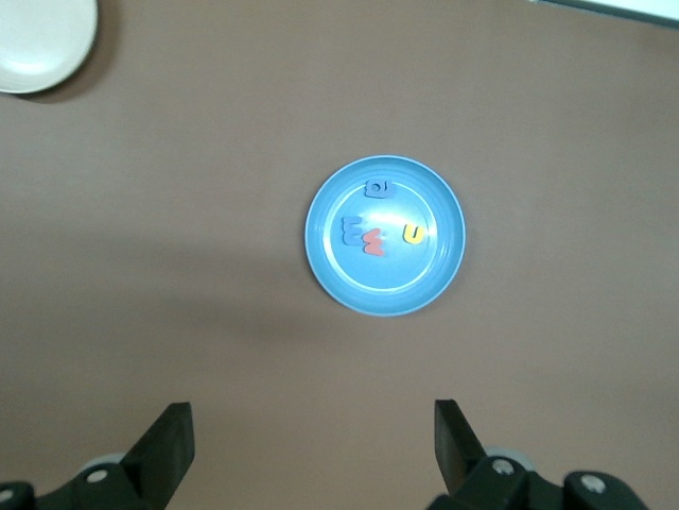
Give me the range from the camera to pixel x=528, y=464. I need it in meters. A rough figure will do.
The depth is 0.54 meters.
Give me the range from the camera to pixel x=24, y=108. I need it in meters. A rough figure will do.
The depth is 0.52 meters.
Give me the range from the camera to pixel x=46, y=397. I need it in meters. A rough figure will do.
The depth is 0.54 meters.
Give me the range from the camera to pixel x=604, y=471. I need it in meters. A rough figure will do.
The depth is 0.55 meters.
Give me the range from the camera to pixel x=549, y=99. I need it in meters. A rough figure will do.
The depth is 0.52 meters.
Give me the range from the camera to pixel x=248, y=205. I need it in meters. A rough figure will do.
The depth is 0.53 meters.
